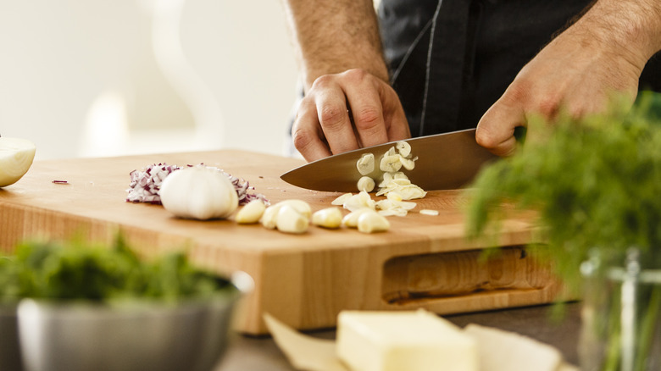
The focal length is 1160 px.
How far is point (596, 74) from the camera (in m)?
0.982
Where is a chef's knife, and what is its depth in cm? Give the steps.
Pixel: (426, 173)
Opposite edges: (282, 178), (492, 154)
Apparent size = √((492 - 282)² + (178 - 154)²) = 211 px
Physical size ≈ 18.5 cm
Distance = focal length × physical size / apparent size = 1160 × 18.5 / 211 = 101.7 cm
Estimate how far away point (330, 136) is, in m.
1.064
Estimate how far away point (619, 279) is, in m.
0.643
